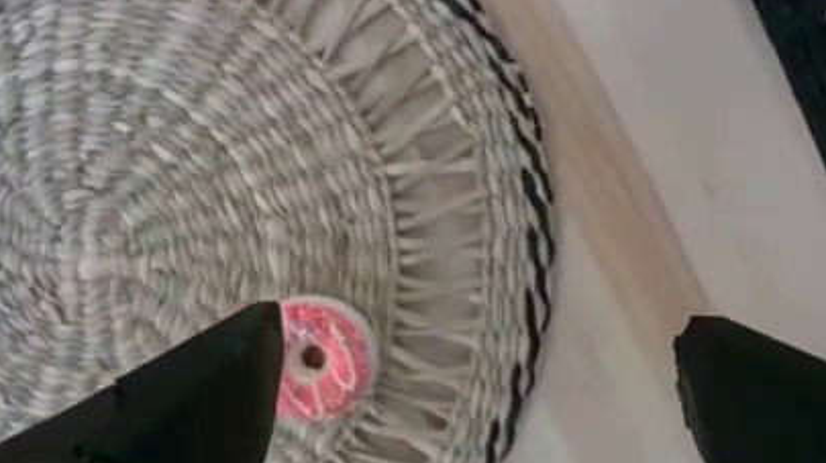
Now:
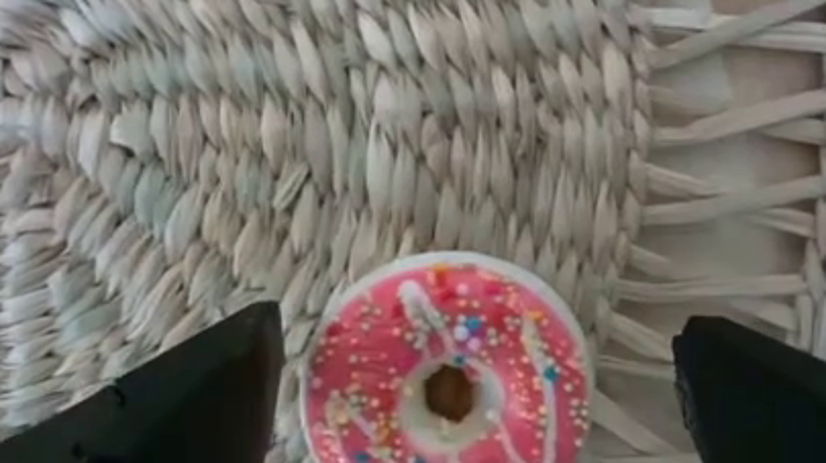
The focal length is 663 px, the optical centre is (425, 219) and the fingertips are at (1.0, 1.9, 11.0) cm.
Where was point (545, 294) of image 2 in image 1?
[343, 309]
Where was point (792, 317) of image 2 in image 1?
[480, 297]
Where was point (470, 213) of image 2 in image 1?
[318, 274]
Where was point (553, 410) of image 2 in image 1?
[350, 358]
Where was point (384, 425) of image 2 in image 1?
[282, 374]
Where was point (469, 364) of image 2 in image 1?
[316, 344]
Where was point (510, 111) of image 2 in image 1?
[329, 224]
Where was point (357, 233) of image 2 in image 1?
[270, 291]
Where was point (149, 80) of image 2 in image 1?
[164, 237]
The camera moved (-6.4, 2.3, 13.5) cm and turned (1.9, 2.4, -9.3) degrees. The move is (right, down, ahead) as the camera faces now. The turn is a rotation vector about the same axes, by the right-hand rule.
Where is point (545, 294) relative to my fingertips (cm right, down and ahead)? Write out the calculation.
Same point in image 1: (343, 309)
Lens distortion: small
Corrected for the turn = (343, 309) rotated by (-1.9, -2.4, 9.3) degrees = (299, 315)
Parallax in x = 299 - 545 = -246 px
Pixels from centre = 299 - 425 = -126 px
Depth = (focal length * move right - pixels from centre * move ahead) / parallax = (663 * (-6.4) - (-126) * 13.5) / (-246) = (-4243.2 - (-1701)) / (-246) = -2542.2 / (-246) = 10.3 cm
Right of the camera = (x - centre x) * depth / focal length = (545 - 425) * 10.3 / 663 = 1.9 cm
Down from the camera = (y - centre y) * depth / focal length = (294 - 219) * 10.3 / 663 = 1.2 cm
Offset = (right, down, depth) - fingertips = (1.9, 1.2, 10.3) - (1.0, 1.9, 11.0) = (0.9, -0.7, -0.7) cm
Between the fingers? yes
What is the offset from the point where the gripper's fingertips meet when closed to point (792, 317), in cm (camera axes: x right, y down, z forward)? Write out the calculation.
Same point in image 1: (480, 297)
Lens distortion: small
Corrected for the turn = (480, 297) rotated by (-1.9, -2.4, 9.3) degrees = (437, 325)
Parallax in x = 437 - 792 = -355 px
Pixels from centre = 437 - 425 = 12 px
Depth = (focal length * move right - pixels from centre * move ahead) / parallax = (663 * (-6.4) - 12 * 13.5) / (-355) = (-4243.2 - 162) / (-355) = -4405.2 / (-355) = 12.4 cm
Right of the camera = (x - centre x) * depth / focal length = (792 - 425) * 12.4 / 663 = 6.9 cm
Down from the camera = (y - centre y) * depth / focal length = (317 - 219) * 12.4 / 663 = 1.8 cm
Offset = (right, down, depth) - fingertips = (6.9, 1.8, 12.4) - (1.0, 1.9, 11.0) = (5.9, -0.1, 1.4) cm
Between the fingers? no
